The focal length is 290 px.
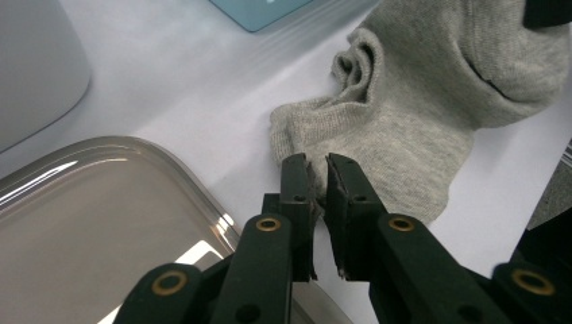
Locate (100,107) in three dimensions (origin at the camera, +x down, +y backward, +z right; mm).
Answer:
(-25, -133, -85)

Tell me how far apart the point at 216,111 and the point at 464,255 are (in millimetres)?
128

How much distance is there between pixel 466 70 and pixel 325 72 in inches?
2.69

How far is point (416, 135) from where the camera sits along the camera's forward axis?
0.128 metres

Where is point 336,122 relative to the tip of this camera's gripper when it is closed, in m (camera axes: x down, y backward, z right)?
(-0.018, -0.003, 0.010)

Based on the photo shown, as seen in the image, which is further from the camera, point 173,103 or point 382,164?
point 173,103

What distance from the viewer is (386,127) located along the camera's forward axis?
0.400ft

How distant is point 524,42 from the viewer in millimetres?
104

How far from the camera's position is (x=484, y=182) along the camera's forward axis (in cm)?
14.1

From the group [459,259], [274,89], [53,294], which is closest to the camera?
[53,294]

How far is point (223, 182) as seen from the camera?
4.90 inches

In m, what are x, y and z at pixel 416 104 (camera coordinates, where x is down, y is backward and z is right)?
(-0.026, -0.131, 0.058)

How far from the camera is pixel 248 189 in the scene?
125 millimetres

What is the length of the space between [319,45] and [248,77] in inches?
1.88

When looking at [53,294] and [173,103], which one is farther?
[173,103]

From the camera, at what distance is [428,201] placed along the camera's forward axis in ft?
0.352

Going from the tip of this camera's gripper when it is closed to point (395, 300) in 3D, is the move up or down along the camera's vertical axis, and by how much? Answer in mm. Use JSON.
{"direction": "down", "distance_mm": 24}

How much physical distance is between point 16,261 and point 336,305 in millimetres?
114

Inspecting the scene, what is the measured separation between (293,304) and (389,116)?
0.288ft

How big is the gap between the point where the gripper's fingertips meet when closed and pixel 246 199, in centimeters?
3.2

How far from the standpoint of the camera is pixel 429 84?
13.0cm

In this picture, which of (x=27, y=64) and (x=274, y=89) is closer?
(x=27, y=64)

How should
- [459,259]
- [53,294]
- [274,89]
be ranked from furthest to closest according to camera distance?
[274,89], [459,259], [53,294]

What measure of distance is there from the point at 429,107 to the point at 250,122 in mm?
82

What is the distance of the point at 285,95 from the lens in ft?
0.490

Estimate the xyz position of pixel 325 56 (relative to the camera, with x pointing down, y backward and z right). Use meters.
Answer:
(-0.060, -0.165, 0.022)

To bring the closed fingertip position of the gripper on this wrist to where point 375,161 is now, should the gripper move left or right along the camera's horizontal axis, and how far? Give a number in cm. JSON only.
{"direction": "right", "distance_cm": 2.5}
